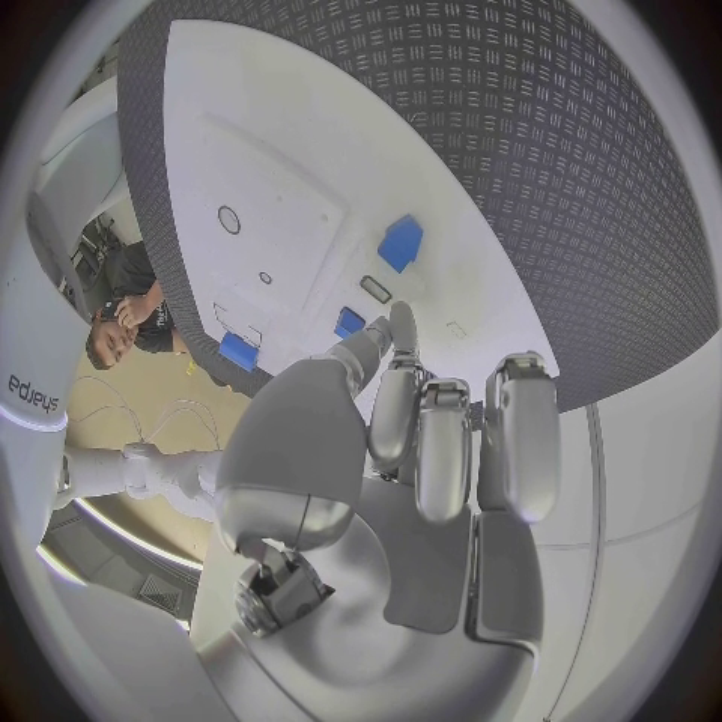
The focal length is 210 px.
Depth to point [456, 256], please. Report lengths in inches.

5

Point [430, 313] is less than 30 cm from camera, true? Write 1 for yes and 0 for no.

1

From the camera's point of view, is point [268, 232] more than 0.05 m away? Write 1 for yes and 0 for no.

1

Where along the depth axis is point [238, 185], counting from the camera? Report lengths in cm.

10

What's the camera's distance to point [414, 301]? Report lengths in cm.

15

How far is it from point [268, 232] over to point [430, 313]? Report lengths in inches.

5

